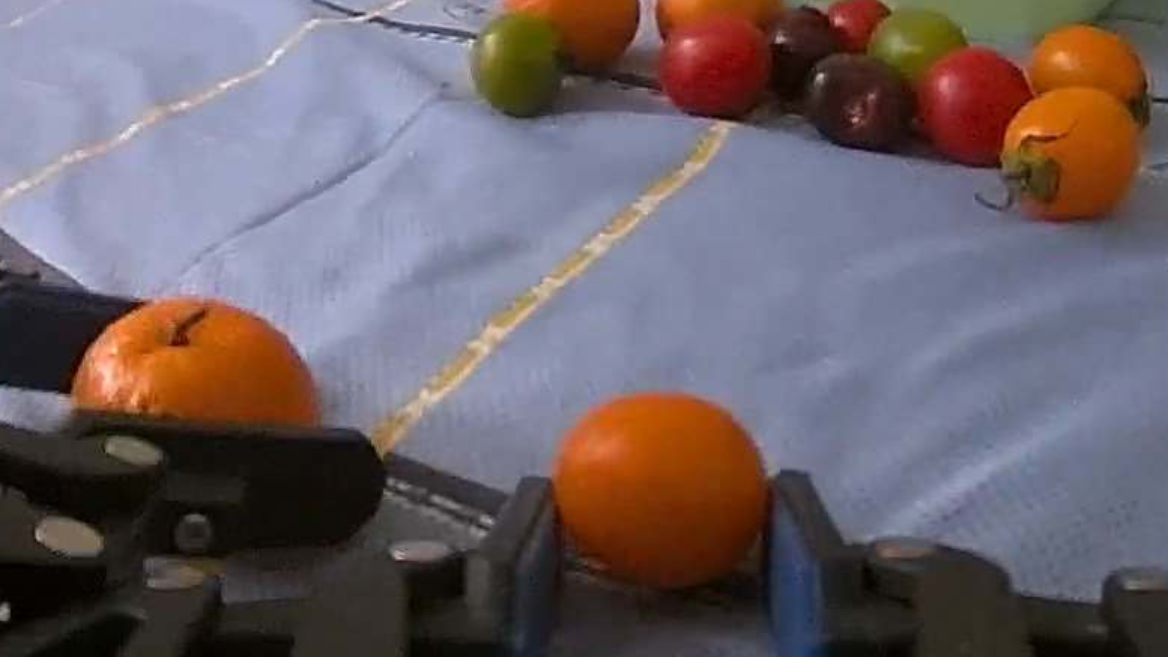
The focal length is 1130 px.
Question: Pulled directly away from the camera, would the round orange fruit at (663, 484) lead the way ahead of the red fruit at (713, 63)?
1) yes
2) no
Answer: 2

Question: If you scatter-plot the objects' pixel coordinates on matplotlib's default y-up axes without inverting them, which of the red fruit at (713, 63) or the round orange fruit at (663, 484) is plotted lower?
1) the red fruit
2) the round orange fruit
Answer: 1

